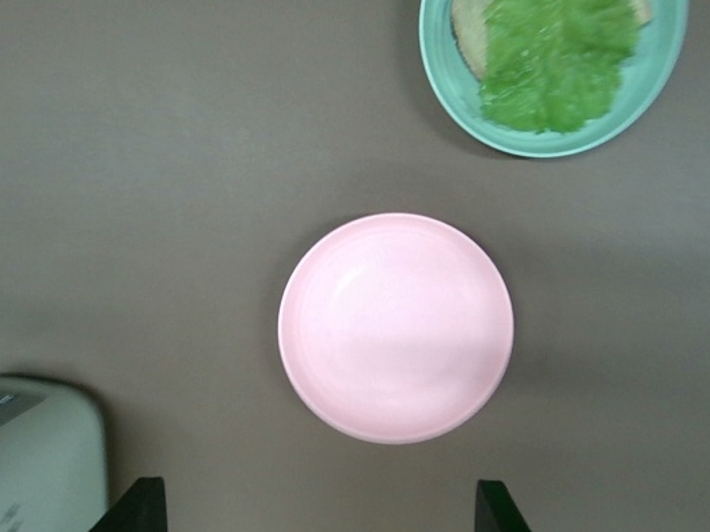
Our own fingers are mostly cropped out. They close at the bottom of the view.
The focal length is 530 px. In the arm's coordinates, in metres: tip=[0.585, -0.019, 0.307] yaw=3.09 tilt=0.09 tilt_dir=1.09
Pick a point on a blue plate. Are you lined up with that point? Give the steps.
Blue plate: pixel (649, 68)
Spot straight below the gripper: (354, 324)
Offset right in the image ≈ 0.237 m
Offset up in the image ≈ 0.204 m
Image right, in the arm's axes = (cos(yaw), sin(yaw)) = (cos(3.09), sin(3.09)) = (-0.999, 0.052)
Image up, in the arm's axes = (-sin(yaw), cos(yaw)) = (-0.052, -0.999)
Move = offset right × image right + offset up × image up = 0.237 × (-0.999, 0.052) + 0.204 × (-0.052, -0.999) = (-0.247, -0.191) m
New position = tip + move = (0.585, -0.019) + (-0.247, -0.191) = (0.338, -0.210) m
Distance to move = √((-0.247)² + (-0.191)²) = 0.312 m
Lined up (within 0.02 m)? 0.312 ≥ 0.02, so no
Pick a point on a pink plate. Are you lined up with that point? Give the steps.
Pink plate: pixel (395, 310)
Spot straight below the gripper: (354, 324)
Offset right in the image ≈ 0.037 m
Offset up in the image ≈ 0.012 m
Image right, in the arm's axes = (cos(yaw), sin(yaw)) = (cos(3.09), sin(3.09)) = (-0.999, 0.052)
Image up, in the arm's axes = (-sin(yaw), cos(yaw)) = (-0.052, -0.999)
Move = offset right × image right + offset up × image up = 0.037 × (-0.999, 0.052) + 0.012 × (-0.052, -0.999) = (-0.038, -0.010) m
New position = tip + move = (0.585, -0.019) + (-0.038, -0.010) = (0.547, -0.029) m
Distance to move = √((-0.038)² + (-0.010)²) = 0.039 m
Lined up (within 0.02 m)? 0.039 ≥ 0.02, so no
